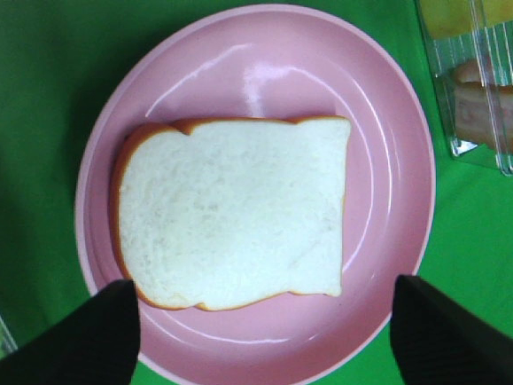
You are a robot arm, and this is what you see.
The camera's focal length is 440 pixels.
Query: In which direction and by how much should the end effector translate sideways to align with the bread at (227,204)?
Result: left by 1.7 cm
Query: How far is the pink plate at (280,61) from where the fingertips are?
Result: 15.8 cm
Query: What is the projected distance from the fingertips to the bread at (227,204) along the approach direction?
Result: 10.5 cm
